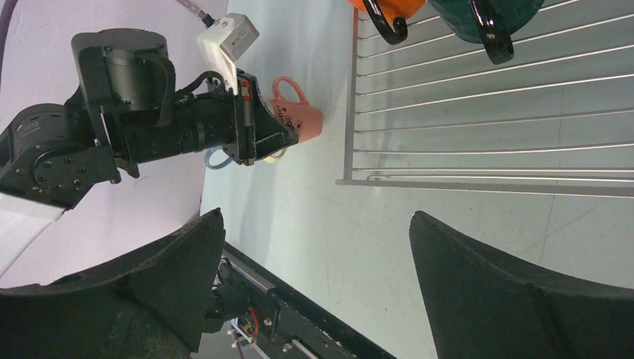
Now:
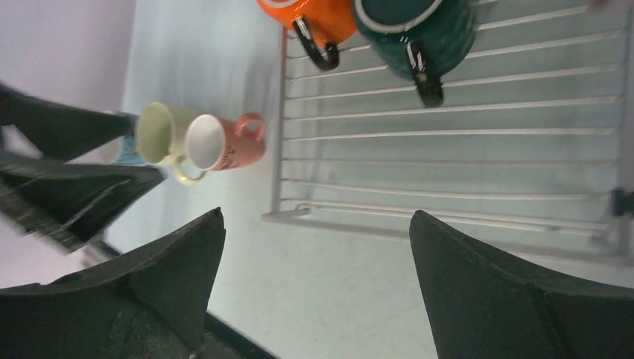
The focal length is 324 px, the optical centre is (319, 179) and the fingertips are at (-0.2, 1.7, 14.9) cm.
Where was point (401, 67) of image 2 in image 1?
[467, 28]
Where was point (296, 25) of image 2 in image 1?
[366, 1]
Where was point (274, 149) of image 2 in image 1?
[346, 123]
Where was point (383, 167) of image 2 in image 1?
[454, 130]
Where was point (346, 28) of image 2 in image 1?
[414, 2]
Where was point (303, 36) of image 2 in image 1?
[372, 11]
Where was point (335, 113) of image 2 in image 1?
[404, 84]
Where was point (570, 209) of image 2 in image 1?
out of view
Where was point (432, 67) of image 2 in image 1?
[501, 23]
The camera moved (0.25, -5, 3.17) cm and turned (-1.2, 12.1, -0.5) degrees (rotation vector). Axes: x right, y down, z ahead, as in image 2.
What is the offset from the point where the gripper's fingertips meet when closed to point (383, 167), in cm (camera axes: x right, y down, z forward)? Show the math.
In image 1: (454, 130)
Lens distortion: small
With the camera's turn undone = (454, 130) rotated by (1.2, -12.1, 0.5) degrees = (380, 127)
Parallax in y = 127 - 167 = -40 px
Pixels from centre = 127 - 179 = -52 px
Depth = (focal length * move down - pixels from centre * move ahead) / parallax = (324 * (-5) - (-52) * 3.17) / (-40) = (-1620 - (-164.84)) / (-40) = -1455.16 / (-40) = 36.4 cm
Right of the camera = (x - centre x) * depth / focal length = (383 - 319) * 36.4 / 324 = 7.2 cm
Down from the camera = (y - centre y) * depth / focal length = (167 - 179) * 36.4 / 324 = -1.3 cm
Offset = (right, down, depth) - fingertips = (7.2, -1.3, 36.4) - (-0.2, 1.7, 14.9) = (7.4, -3.0, 21.5) cm
Would closing now pinch that exact spot? no
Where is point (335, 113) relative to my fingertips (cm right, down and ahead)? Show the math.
In image 1: (404, 84)
Lens distortion: small
With the camera's turn undone = (404, 84) rotated by (1.2, -12.1, 0.5) degrees = (335, 80)
Parallax in y = 80 - 113 = -33 px
Pixels from centre = 80 - 179 = -99 px
Depth = (focal length * move down - pixels from centre * move ahead) / parallax = (324 * (-5) - (-99) * 3.17) / (-33) = (-1620 - (-313.83)) / (-33) = -1306.17 / (-33) = 39.6 cm
Right of the camera = (x - centre x) * depth / focal length = (335 - 319) * 39.6 / 324 = 2.0 cm
Down from the camera = (y - centre y) * depth / focal length = (113 - 179) * 39.6 / 324 = -8.1 cm
Offset = (right, down, depth) - fingertips = (2.0, -8.1, 39.6) - (-0.2, 1.7, 14.9) = (2.2, -9.8, 24.7) cm
Would closing now pinch that exact spot? no
